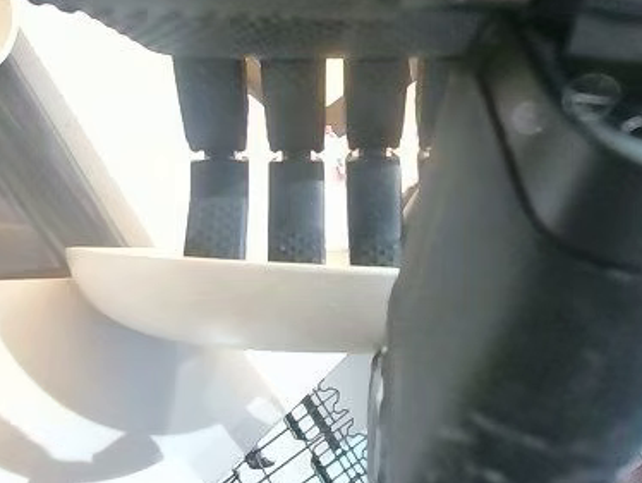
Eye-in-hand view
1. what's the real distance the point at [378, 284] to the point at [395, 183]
They're about 30 mm apart.
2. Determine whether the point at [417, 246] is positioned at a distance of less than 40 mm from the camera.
No
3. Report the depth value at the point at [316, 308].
Close to 123 mm.
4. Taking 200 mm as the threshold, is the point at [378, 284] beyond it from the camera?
No
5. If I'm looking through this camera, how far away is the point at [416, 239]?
The camera is 66 mm from the point at [416, 239].
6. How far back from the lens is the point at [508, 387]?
60 mm from the camera.
